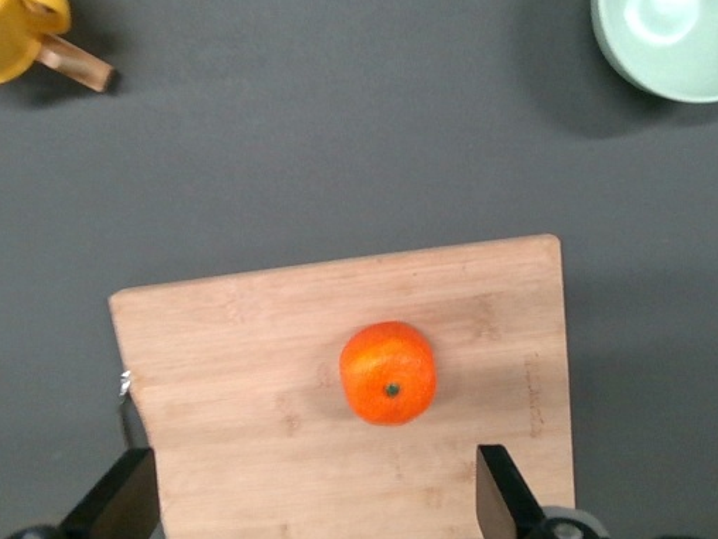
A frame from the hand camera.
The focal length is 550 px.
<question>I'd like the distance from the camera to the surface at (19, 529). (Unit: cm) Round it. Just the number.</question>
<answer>45</answer>
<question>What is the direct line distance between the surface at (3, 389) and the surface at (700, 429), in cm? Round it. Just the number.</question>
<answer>55</answer>
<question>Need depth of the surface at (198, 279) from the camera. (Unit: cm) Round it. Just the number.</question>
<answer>41</answer>
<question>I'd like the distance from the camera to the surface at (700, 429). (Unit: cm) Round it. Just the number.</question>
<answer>43</answer>
